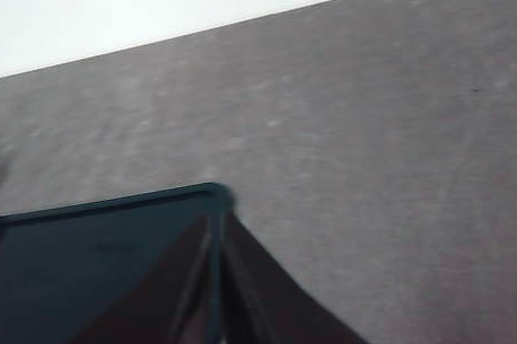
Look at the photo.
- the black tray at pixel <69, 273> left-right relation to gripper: Left
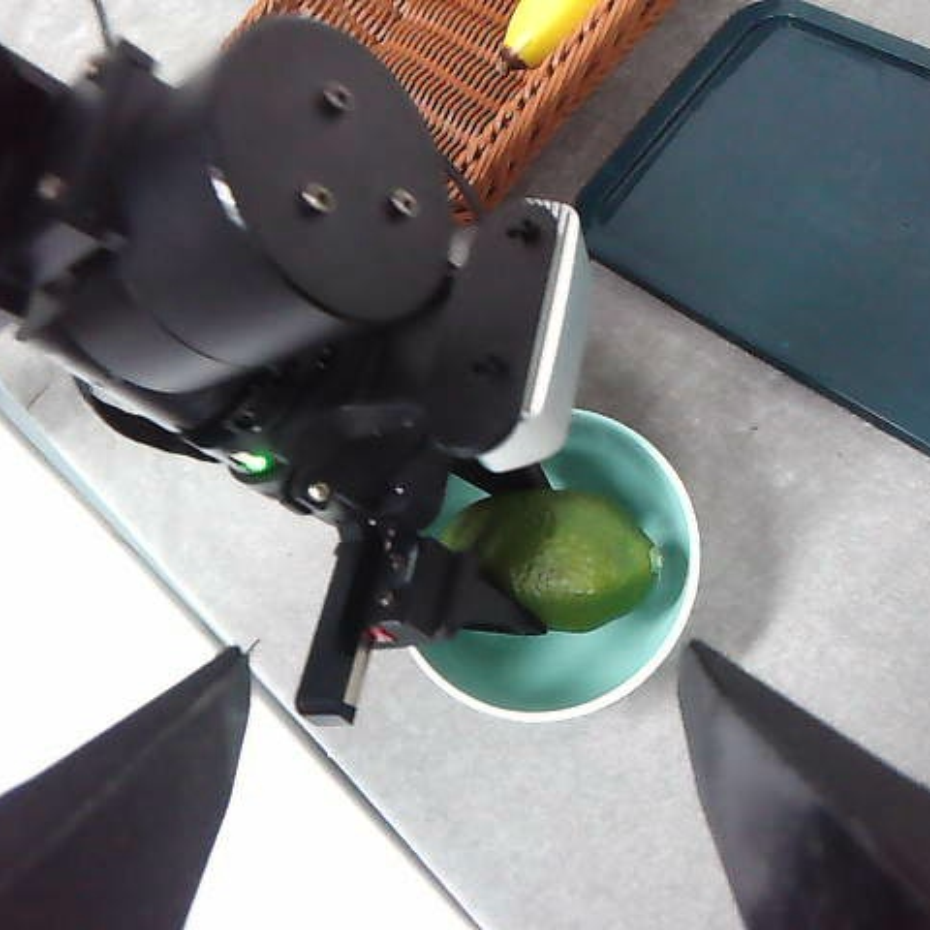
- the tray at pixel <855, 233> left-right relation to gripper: Right
